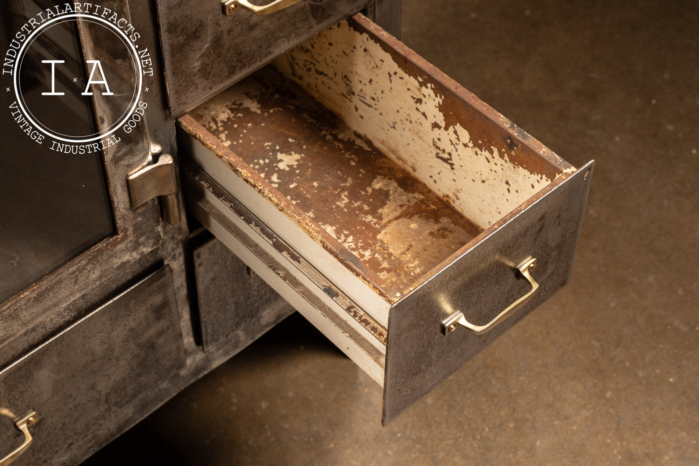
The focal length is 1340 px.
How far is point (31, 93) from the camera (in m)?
1.141
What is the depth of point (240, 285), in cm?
153.2
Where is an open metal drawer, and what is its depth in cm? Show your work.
Location: (384, 202)
Edge pixels: (211, 99), (543, 300)
Apparent size = sqrt((543 - 211)^2 + (300 - 99)^2) = 388 px
Real size: about 38.7 cm
Distance from the camera = focal length * real size / apparent size = 1340 * 38.7 / 388 = 133.7 cm
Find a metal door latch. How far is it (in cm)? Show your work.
Location: (157, 188)
Edge pixels: (145, 166), (174, 224)
Apparent size = sqrt((174 - 145)^2 + (224 - 166)^2) = 65 px
Real size: about 6.2 cm
Distance from the camera = focal length * real size / apparent size = 1340 * 6.2 / 65 = 127.8 cm
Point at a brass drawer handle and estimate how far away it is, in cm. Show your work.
Location: (504, 313)
Edge pixels: (445, 333), (534, 280)
Apparent size = sqrt((534 - 445)^2 + (333 - 280)^2) = 104 px
Real size: about 9.8 cm
Distance from the camera = focal length * real size / apparent size = 1340 * 9.8 / 104 = 126.3 cm
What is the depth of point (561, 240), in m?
1.288
